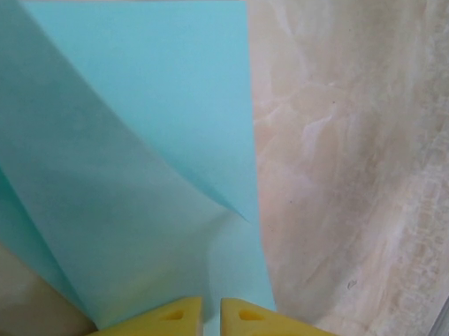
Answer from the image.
left or right the paper at x=111, y=120	left
the paper at x=111, y=120 offset above or below gripper aim (wrist camera)	up 5 cm
